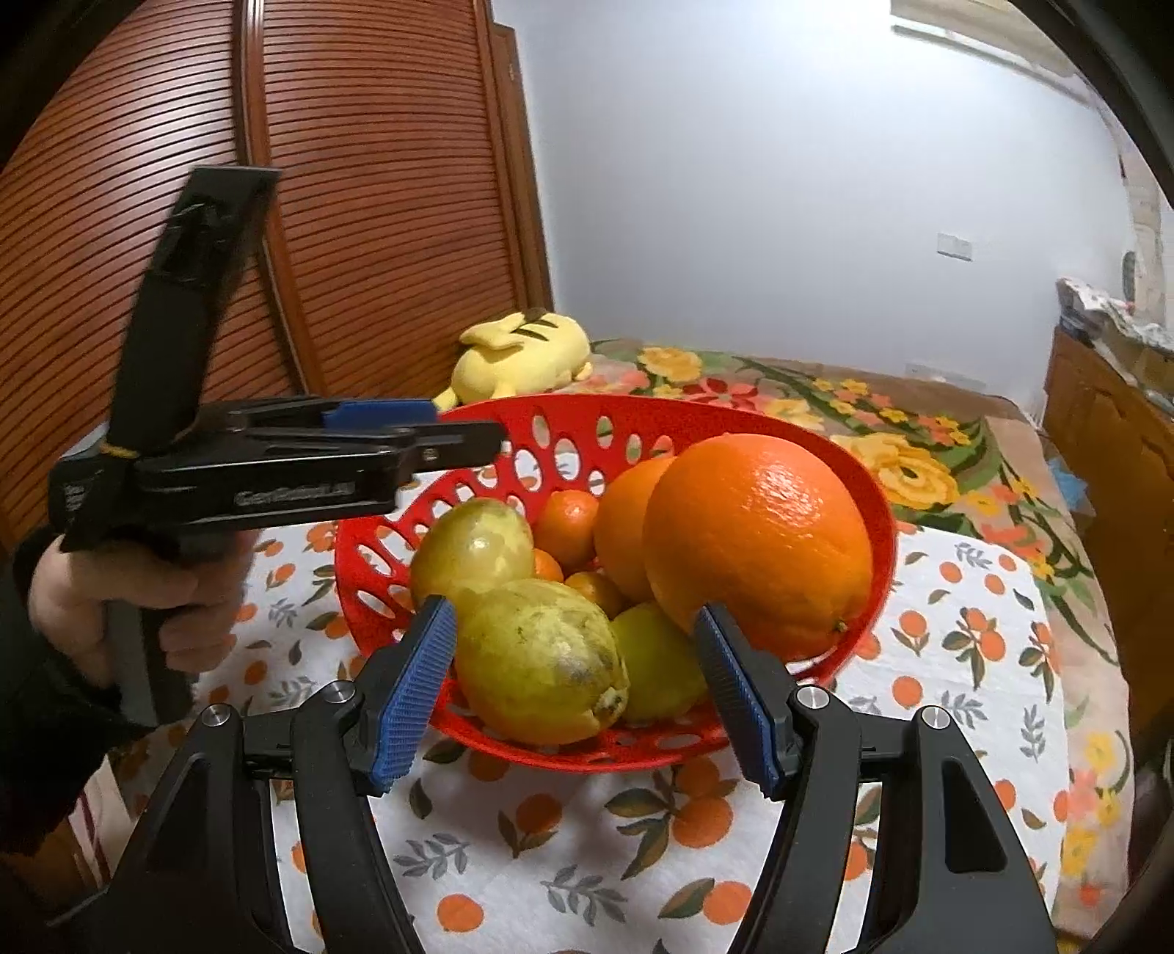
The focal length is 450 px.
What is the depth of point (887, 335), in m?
1.561
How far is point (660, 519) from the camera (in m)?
0.151
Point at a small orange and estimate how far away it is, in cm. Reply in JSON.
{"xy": [564, 531], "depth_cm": 26.0}
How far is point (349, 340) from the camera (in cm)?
80.9
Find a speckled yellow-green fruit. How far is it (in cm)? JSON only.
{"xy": [478, 548], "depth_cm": 18.5}
